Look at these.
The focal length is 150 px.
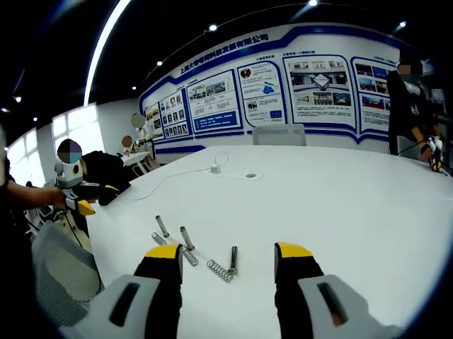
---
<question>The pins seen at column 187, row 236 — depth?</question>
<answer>0.9 feet</answer>
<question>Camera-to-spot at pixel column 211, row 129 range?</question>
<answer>9.1 feet</answer>
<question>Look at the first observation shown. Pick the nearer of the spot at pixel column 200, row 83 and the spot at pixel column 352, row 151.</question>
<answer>the spot at pixel column 352, row 151</answer>
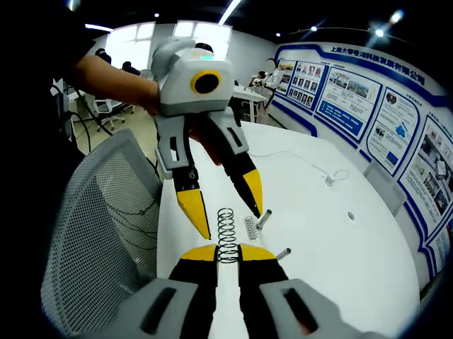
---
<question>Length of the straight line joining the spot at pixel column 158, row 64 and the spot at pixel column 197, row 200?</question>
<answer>0.4 feet</answer>
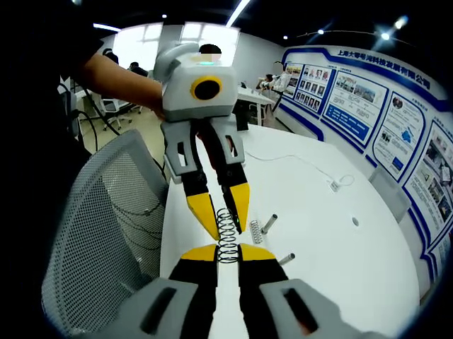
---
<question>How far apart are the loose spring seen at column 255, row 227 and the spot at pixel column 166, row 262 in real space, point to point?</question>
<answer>0.6 feet</answer>
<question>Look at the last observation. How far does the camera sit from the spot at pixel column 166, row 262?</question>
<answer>0.7 feet</answer>
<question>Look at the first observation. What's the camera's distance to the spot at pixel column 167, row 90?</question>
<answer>9.8 feet</answer>
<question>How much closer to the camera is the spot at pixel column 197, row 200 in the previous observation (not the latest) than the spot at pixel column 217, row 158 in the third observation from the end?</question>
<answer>2.6 feet</answer>
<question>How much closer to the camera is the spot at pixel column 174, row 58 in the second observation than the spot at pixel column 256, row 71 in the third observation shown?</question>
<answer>12.0 feet</answer>
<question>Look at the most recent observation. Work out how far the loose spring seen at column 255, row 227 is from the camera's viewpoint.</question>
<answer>1.0 feet</answer>
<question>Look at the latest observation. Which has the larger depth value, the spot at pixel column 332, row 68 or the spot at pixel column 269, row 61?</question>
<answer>the spot at pixel column 269, row 61</answer>
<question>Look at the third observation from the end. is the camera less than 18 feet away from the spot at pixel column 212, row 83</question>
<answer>yes</answer>
